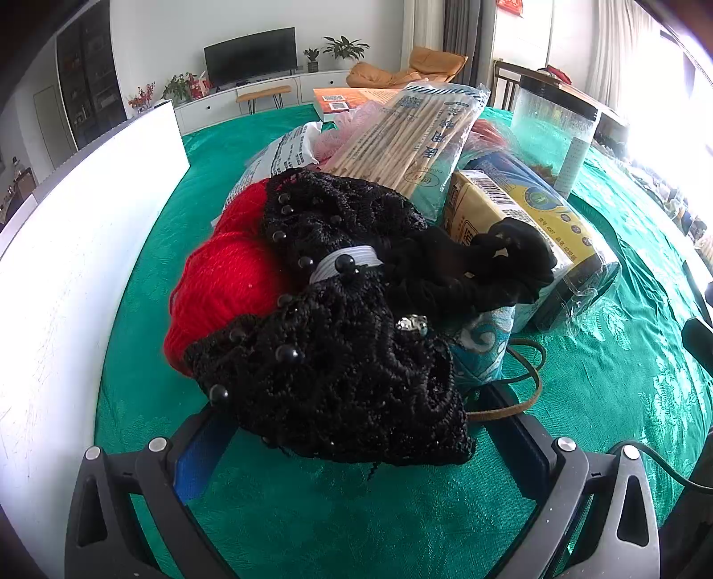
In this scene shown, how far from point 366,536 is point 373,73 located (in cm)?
235.1

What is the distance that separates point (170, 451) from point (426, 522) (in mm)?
93

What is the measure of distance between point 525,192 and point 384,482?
15.5 centimetres

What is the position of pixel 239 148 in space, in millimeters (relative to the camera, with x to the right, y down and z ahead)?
(-156, -204, 288)

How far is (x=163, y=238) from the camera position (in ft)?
0.600

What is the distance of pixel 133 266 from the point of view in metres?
0.163

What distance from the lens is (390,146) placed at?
14.0 centimetres

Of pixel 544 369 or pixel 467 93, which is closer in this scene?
pixel 544 369

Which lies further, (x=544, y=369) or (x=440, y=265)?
(x=544, y=369)

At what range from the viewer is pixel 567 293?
0.097 metres

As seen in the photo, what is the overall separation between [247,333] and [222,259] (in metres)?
0.030

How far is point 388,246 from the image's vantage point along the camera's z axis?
86 mm

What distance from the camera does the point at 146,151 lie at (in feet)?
0.553

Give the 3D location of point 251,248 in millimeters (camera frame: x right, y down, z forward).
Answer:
(-37, -20, 88)

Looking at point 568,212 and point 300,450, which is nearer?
point 300,450

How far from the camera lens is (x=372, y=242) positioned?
8.6 centimetres

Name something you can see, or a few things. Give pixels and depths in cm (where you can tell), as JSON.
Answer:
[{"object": "teal patterned pouch", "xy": [481, 352], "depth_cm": 8.6}, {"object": "brown cord", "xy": [538, 387]}, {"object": "yellow box", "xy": [486, 209], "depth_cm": 10.7}, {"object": "white box", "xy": [67, 250]}, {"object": "green-covered counter", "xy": [615, 383]}]

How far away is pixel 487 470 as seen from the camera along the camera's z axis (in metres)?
0.090
